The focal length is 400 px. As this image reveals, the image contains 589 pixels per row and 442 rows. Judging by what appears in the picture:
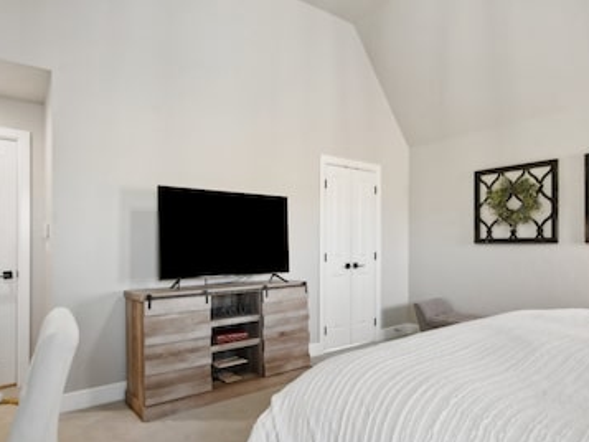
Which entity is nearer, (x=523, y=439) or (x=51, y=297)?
(x=523, y=439)

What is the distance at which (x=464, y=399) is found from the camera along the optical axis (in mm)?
975

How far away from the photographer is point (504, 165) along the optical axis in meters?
4.43

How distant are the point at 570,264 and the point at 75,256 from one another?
14.3ft

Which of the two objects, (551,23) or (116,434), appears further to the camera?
(551,23)

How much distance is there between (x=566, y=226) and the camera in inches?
156

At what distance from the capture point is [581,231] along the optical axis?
152 inches

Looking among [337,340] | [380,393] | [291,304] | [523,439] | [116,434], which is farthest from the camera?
[337,340]

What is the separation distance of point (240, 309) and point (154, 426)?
115 centimetres

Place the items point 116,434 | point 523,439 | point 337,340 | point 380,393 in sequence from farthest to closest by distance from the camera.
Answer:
point 337,340, point 116,434, point 380,393, point 523,439

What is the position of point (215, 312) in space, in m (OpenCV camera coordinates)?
(-0.67, 0.78, 3.26)

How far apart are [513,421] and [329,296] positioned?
3434 millimetres

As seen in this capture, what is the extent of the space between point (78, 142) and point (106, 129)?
23 centimetres

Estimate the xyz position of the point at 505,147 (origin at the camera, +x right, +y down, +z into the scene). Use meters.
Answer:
(2.25, -0.75, 4.44)

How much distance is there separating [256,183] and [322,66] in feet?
5.10

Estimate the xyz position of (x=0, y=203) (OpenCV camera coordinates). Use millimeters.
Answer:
(-2354, -123, 3151)

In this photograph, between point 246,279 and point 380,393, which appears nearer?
point 380,393

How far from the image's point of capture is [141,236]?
309 centimetres

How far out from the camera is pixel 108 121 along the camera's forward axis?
3.02 meters

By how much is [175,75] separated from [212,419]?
2.68 meters

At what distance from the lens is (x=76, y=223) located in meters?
2.83

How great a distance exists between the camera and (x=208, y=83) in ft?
11.6

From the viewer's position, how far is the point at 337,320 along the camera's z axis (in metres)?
4.34
